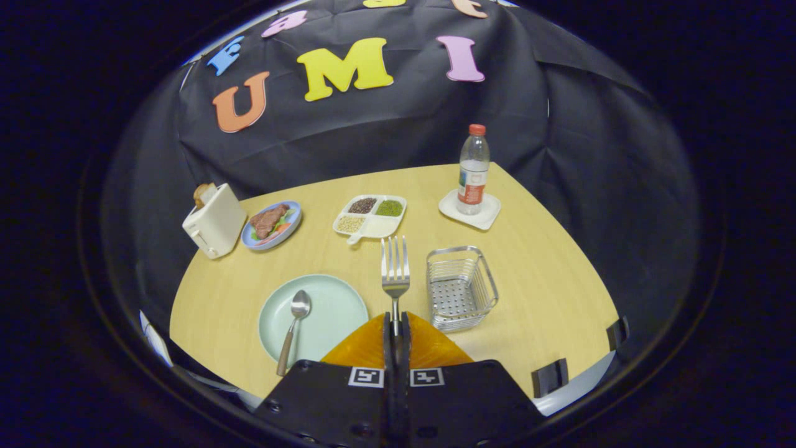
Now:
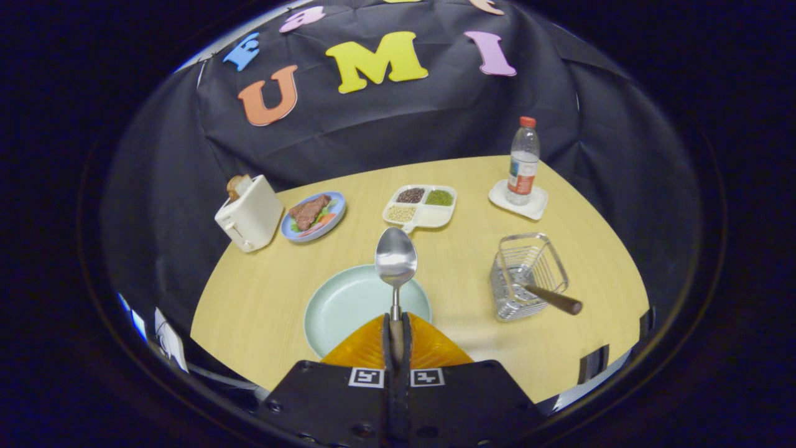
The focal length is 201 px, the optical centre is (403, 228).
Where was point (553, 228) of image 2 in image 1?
[503, 238]
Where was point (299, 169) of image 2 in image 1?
[263, 177]
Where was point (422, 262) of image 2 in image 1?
[366, 272]
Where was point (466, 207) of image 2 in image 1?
[415, 217]
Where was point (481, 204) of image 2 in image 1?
[430, 214]
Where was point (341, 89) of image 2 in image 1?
[307, 97]
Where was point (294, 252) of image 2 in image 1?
[253, 260]
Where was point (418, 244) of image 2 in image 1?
[364, 254]
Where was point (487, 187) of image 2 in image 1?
[438, 197]
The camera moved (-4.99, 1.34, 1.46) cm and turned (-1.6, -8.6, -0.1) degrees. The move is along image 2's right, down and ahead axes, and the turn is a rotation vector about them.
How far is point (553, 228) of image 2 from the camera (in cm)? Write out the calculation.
Match in image 1: (503, 238)
Lens distortion: too large to triangulate
Depth ≈ 33.8 cm
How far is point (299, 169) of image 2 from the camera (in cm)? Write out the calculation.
Match in image 1: (263, 177)
Lens distortion: too large to triangulate
Depth ≈ 78.8 cm
